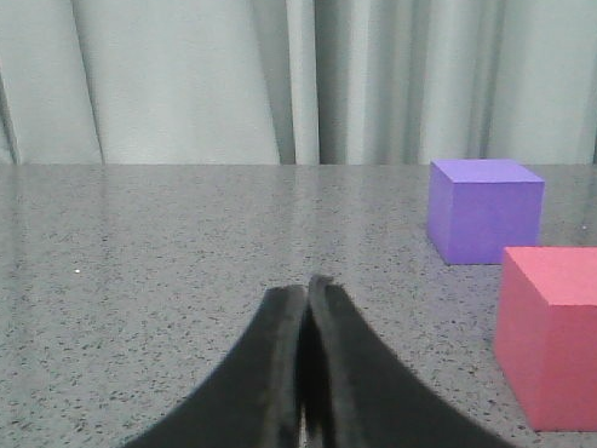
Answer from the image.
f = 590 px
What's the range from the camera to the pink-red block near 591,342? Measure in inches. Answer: Approx. 9.4 inches.
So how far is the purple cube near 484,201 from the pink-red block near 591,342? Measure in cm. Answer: Approx. 16.6 centimetres.
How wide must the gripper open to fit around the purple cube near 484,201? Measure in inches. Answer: Approx. 3.1 inches.
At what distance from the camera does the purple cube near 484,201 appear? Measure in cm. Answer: Approx. 39.7 centimetres.
